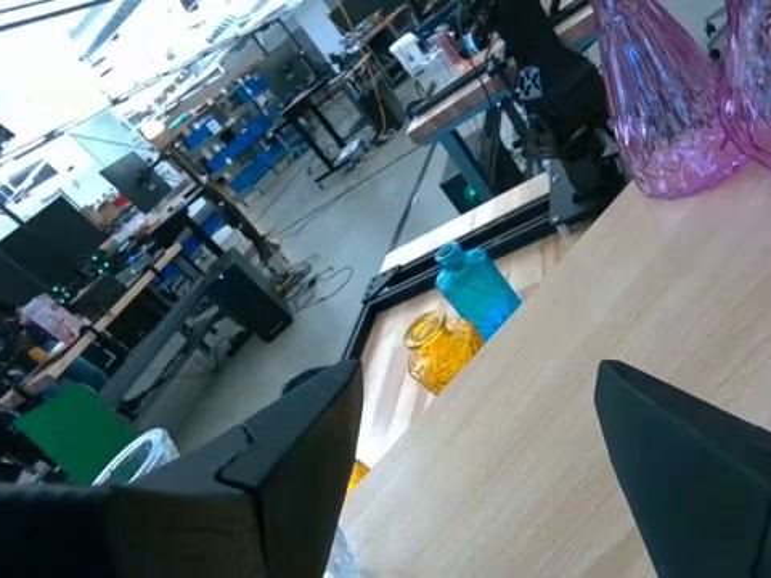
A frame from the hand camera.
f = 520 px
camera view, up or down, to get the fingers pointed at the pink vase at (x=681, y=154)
up
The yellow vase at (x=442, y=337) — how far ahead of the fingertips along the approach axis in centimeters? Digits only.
31.8
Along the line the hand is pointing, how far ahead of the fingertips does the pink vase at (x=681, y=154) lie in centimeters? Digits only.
19.8
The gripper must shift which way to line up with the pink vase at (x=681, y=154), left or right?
right
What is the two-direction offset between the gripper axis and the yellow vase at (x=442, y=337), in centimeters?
left: 0.9, down: 13.7
